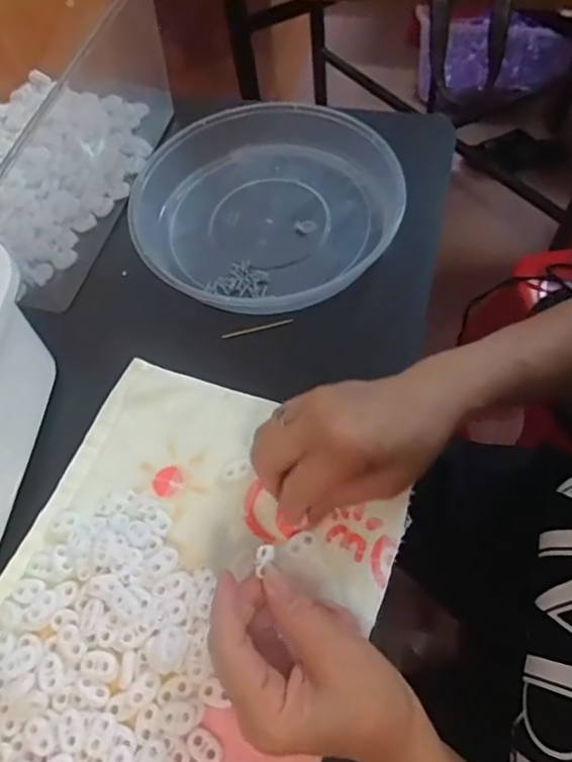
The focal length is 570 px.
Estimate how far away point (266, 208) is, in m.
0.485
